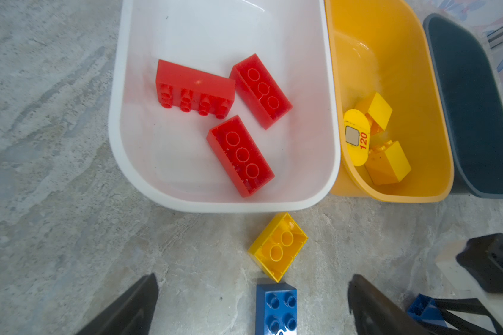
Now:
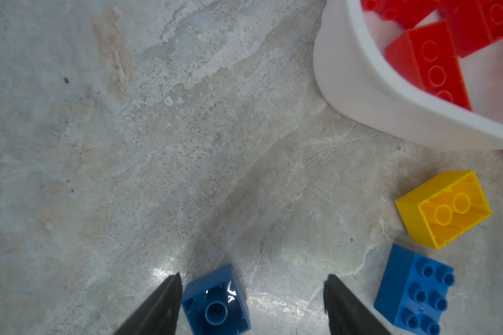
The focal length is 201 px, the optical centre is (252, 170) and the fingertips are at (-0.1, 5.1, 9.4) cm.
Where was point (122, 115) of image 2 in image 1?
out of view
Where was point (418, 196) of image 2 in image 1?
[256, 245]
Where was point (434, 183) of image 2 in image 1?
[268, 228]
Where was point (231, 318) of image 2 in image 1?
out of view
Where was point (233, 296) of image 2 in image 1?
out of view
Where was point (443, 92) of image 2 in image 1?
[250, 164]
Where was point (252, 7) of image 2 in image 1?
[77, 129]
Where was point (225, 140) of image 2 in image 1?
[69, 260]
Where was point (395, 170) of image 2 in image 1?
[243, 224]
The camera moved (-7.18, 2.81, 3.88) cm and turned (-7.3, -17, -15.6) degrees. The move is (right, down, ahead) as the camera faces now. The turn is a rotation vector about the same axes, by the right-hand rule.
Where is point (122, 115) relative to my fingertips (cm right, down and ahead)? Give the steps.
Same point in image 1: out of view, so can't triangulate
Estimated depth ≈ 13.4 cm
Right of the camera ≈ -8.7 cm
Down from the camera ≈ -3.5 cm
Offset = (right, down, depth) − fingertips = (-8.7, -3.5, 13.4) − (-0.1, 5.1, 9.4) = (-8.6, -8.6, 4.0) cm
Is that point where the fingertips would close? no
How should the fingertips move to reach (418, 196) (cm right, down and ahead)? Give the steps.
Same point in image 1: (256, 245)
Lens distortion: small
Without the rotation = (256, 245) rotated by (7.3, 17, 15.6) degrees = (298, 226)
Parallax in x = 298 − 418 = -120 px
Pixels from centre = 298 − 252 = 46 px
Depth = (focal length × move right − pixels from centre × move ahead) ÷ parallax = (201 × (-7.18) − 46 × 3.88) ÷ (-120) = (-1443.18 − 178.48) ÷ (-120) = -1621.66 ÷ (-120) = 13.5 cm
Right of the camera ≈ 11.2 cm
Down from the camera ≈ 1.6 cm
Offset = (right, down, depth) − fingertips = (11.2, 1.6, 13.5) − (-0.1, 5.1, 9.4) = (11.3, -3.5, 4.1) cm
Is that point where the fingertips would close? no
